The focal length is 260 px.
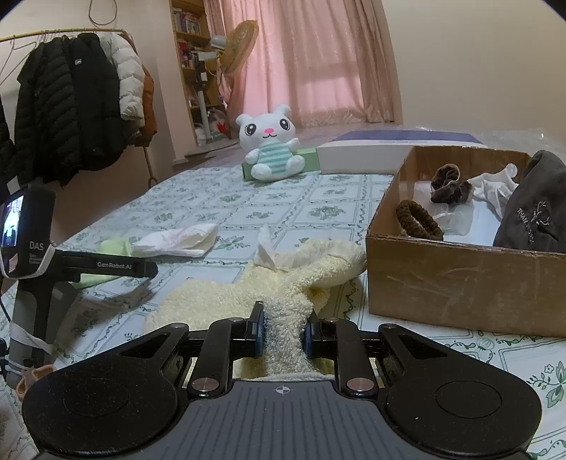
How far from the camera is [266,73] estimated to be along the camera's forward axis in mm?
1879

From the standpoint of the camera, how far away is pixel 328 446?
0.039 m

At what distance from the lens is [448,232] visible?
0.244 metres

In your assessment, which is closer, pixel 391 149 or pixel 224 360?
pixel 224 360

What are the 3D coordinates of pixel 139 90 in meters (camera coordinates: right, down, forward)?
(-0.635, -0.691, 0.910)

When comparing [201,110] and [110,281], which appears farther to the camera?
[201,110]

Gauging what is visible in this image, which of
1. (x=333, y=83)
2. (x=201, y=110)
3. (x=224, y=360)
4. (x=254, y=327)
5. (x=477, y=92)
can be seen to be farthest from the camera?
(x=333, y=83)

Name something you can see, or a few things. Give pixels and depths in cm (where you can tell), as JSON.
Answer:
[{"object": "cardboard box", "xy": [460, 283], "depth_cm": 13.4}, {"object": "cream towel", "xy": [283, 283]}]

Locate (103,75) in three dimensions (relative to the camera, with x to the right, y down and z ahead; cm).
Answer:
(-75.8, -71.9, 75.9)

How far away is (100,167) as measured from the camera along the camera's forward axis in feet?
3.380

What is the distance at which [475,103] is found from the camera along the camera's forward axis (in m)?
0.917

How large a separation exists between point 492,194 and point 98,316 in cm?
48.1

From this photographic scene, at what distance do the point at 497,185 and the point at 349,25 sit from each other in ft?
6.640

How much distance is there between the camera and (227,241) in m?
0.330

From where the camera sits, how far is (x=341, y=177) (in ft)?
1.653

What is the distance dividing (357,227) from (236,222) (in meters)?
0.173

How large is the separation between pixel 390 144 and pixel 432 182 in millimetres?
176

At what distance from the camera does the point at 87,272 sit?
19.6 cm
